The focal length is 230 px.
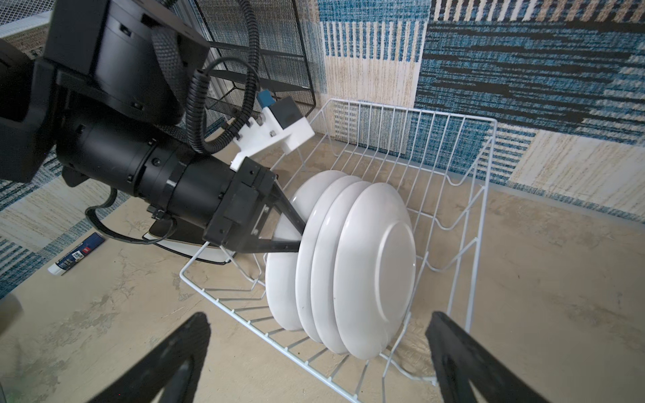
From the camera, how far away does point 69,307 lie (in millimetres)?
428

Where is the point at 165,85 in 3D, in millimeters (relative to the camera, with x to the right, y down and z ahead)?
(-99, -68, 146)

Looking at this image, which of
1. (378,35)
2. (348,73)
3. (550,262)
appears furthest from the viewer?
(348,73)

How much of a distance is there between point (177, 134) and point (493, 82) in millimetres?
469

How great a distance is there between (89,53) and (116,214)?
59.4 centimetres

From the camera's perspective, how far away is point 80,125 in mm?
148

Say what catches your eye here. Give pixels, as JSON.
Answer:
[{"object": "white wire dish rack", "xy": [454, 175]}]

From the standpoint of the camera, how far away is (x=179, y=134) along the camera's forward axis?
0.172m

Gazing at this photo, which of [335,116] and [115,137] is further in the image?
[335,116]

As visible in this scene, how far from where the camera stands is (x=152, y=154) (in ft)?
0.531

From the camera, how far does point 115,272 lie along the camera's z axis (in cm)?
46.0

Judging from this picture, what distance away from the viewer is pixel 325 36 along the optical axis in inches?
19.09

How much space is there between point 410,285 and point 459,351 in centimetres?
23.6

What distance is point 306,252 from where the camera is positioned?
0.216 m

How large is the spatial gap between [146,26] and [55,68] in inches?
2.07

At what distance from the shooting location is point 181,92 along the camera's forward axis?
0.462 ft

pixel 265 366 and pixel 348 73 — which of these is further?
pixel 348 73

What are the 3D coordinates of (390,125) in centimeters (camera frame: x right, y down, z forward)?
(16.5, -16.0, 52.7)
